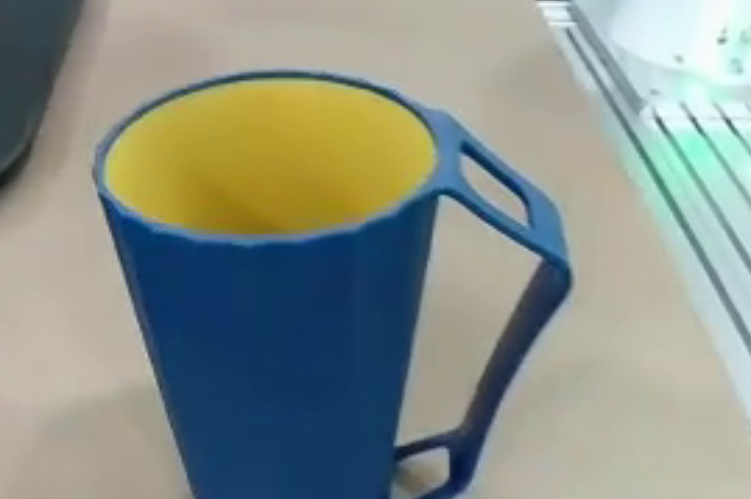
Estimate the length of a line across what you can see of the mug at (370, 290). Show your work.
Physical span ~ 10.1 cm
Edge pixels: (151, 359), (561, 230)
Span in pixels = sqrt((561 - 151)**2 + (359 - 230)**2) = 430 px
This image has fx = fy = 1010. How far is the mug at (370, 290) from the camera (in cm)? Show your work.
Depth = focal length * physical span / span in pixels = 1010 * 10.1 / 430 = 23.7 cm
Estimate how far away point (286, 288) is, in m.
0.20
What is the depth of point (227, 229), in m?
0.26
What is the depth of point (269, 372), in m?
0.22
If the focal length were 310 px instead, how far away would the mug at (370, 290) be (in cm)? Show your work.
Depth = focal length * physical span / span in pixels = 310 * 10.1 / 430 = 7.3 cm
